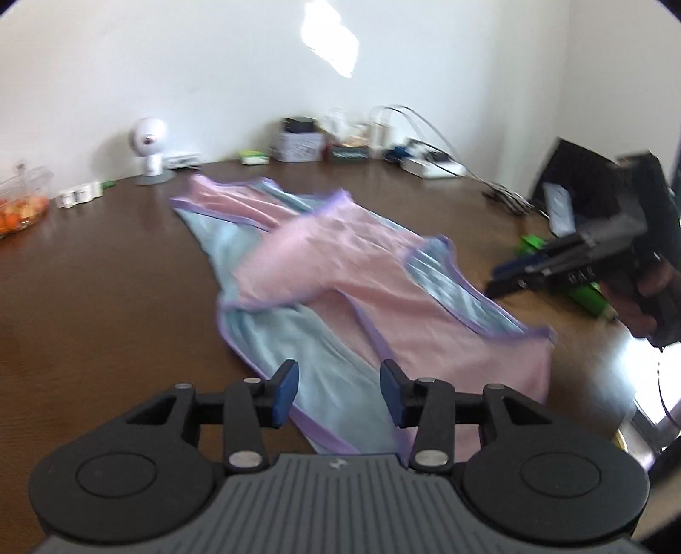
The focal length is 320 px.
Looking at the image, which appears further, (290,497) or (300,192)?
(300,192)

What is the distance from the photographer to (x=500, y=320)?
282mm

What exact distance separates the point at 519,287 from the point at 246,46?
68.8 centimetres

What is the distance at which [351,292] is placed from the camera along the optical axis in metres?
0.29

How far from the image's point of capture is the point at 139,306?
260 millimetres

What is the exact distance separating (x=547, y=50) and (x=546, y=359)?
1307mm

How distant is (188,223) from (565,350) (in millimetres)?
481

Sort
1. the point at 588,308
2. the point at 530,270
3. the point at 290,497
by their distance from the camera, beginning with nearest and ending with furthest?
the point at 290,497 → the point at 530,270 → the point at 588,308

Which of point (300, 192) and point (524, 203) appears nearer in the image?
point (300, 192)

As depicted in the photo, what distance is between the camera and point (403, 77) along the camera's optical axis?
0.71 metres

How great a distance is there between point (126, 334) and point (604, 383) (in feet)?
1.49

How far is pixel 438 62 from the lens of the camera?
0.71 metres

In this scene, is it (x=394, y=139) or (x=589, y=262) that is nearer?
(x=589, y=262)

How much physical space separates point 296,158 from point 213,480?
27.28 inches

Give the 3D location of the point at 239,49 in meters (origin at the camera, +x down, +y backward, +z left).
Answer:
(-0.508, -0.522, 0.216)

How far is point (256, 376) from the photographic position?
0.22m

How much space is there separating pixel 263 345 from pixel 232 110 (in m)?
0.60

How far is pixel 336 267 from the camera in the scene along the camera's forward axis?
31.9cm

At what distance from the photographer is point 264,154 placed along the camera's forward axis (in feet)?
2.29

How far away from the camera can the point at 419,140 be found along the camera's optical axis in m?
0.77

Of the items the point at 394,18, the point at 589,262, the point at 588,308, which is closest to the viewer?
the point at 589,262

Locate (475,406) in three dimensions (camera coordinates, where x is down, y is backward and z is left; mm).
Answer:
(37, -87, -42)

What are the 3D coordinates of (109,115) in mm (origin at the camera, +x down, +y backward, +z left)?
(-364, -474, 493)
